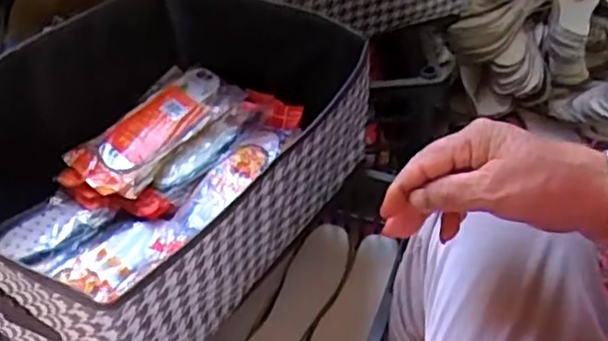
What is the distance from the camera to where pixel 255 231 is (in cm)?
61.1

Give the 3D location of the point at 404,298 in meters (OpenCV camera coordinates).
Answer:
(0.091, 0.117, 0.587)

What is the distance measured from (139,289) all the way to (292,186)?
0.199m

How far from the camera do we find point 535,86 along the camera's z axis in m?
1.052

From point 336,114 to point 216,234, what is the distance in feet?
0.607

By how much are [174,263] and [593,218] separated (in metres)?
0.302

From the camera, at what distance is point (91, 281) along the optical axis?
70.1 cm

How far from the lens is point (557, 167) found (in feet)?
1.225

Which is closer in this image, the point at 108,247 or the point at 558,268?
the point at 558,268

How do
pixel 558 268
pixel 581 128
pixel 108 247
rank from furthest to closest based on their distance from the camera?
pixel 581 128, pixel 108 247, pixel 558 268

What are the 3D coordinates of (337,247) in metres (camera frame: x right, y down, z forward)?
(0.045, 0.106, 0.883)

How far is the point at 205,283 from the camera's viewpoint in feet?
1.865

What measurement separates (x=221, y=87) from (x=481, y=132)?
0.529 meters

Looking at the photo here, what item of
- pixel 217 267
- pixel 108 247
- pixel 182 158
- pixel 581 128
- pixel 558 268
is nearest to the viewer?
pixel 558 268

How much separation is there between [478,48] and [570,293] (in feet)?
2.387

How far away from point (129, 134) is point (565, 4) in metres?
0.857

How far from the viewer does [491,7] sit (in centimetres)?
117.4

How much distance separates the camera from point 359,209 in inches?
33.96

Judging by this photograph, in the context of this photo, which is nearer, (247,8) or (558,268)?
(558,268)

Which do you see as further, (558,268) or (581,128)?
(581,128)

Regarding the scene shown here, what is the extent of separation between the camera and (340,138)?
2.286 feet

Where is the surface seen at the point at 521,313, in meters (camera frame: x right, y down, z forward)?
(0.149, 0.098, 0.441)

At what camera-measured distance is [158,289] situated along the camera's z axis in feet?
1.642
